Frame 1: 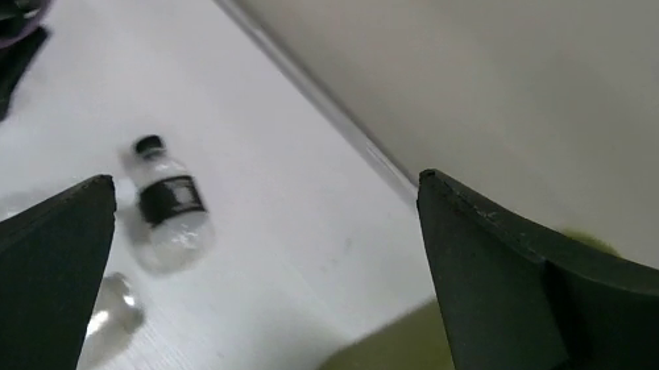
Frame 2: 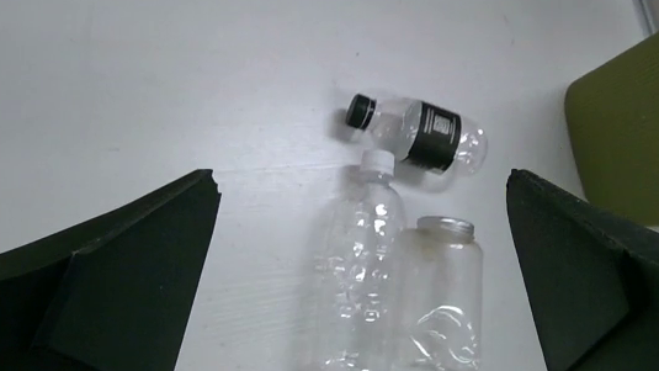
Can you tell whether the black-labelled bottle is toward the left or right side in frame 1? Left
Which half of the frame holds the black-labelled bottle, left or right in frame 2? Right
